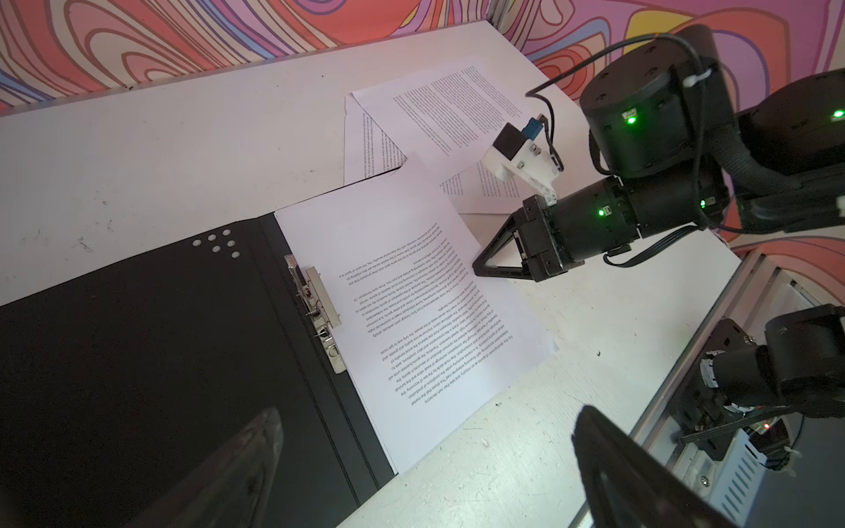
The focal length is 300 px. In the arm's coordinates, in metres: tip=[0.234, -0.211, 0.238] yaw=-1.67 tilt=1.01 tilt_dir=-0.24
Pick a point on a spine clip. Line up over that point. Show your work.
Spine clip: at (315, 302)
Going straight down, the gripper lands at: (372, 441)
Gap right in the picture ~ -0.074 m
Gap up in the picture ~ 0.126 m
Picture right, in the arm's axes = (cos(yaw), sin(yaw)) = (cos(-1.67), sin(-1.67)) = (-0.099, -0.995)
Picture up, in the arm's axes = (-sin(yaw), cos(yaw)) = (0.995, -0.099)
Move = gap right * picture right + gap up * picture up = -0.074 * (-0.099, -0.995) + 0.126 * (0.995, -0.099) = (0.133, 0.061) m
New position = tip + move = (0.234, -0.211) + (0.133, 0.061) = (0.367, -0.150) m
Length of the move = sqrt(0.133**2 + 0.061**2) = 0.146 m
Lined up before moving (within 0.02 m)? 0.146 >= 0.02, so no
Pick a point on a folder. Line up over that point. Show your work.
Folder: at (137, 342)
Going straight down, the gripper lands at: (372, 441)
Gap right in the picture ~ -0.226 m
Gap up in the picture ~ 0.076 m
Picture right, in the arm's axes = (cos(yaw), sin(yaw)) = (cos(-1.67), sin(-1.67)) = (-0.099, -0.995)
Picture up, in the arm's axes = (-sin(yaw), cos(yaw)) = (0.995, -0.099)
Move = gap right * picture right + gap up * picture up = -0.226 * (-0.099, -0.995) + 0.076 * (0.995, -0.099) = (0.098, 0.217) m
New position = tip + move = (0.234, -0.211) + (0.098, 0.217) = (0.332, 0.006) m
Length of the move = sqrt(0.098**2 + 0.217**2) = 0.238 m
Lined up before moving (within 0.02 m)? 0.238 >= 0.02, so no
